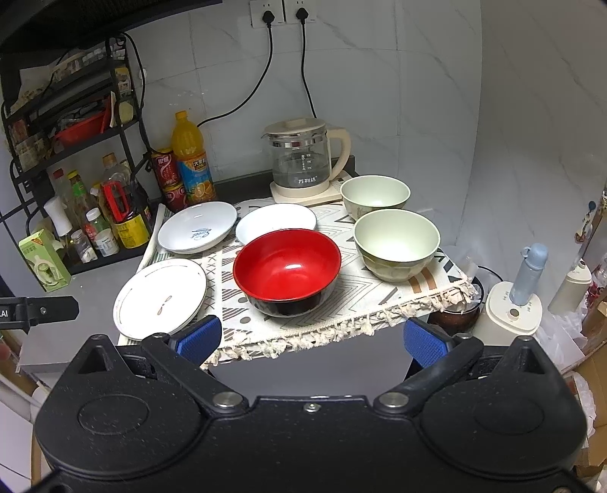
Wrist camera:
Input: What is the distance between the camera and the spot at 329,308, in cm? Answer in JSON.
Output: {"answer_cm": 44.5}
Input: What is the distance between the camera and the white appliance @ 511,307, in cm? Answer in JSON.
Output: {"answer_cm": 67.9}
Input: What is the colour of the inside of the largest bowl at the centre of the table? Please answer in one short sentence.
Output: The inside of the bowl is red.
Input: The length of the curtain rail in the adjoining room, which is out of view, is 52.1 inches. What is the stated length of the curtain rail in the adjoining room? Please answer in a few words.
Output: 52.1 inches
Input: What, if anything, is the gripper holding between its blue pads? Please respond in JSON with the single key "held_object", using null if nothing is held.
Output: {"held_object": null}
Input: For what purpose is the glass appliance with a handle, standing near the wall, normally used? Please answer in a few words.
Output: Boiling or heating water
